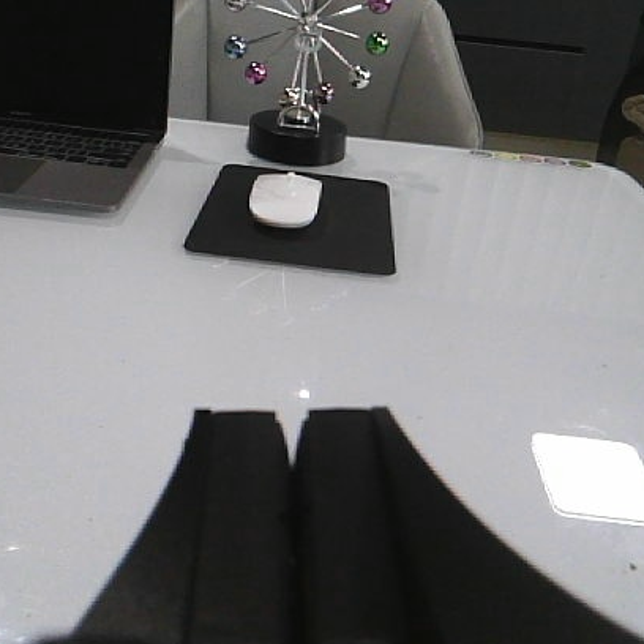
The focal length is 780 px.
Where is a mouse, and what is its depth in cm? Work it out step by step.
Pixel: (281, 198)
Opposite edges: (250, 200), (319, 200)
Size in pixels = 319 − 250 = 69 px
True size ≈ 5.8 cm
Distance from the camera = focal length × true size ÷ size in pixels = 780 × 5.8 ÷ 69 = 65.6 cm
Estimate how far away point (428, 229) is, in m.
0.675
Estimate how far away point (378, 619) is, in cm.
7.9
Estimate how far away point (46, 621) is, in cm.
29.6
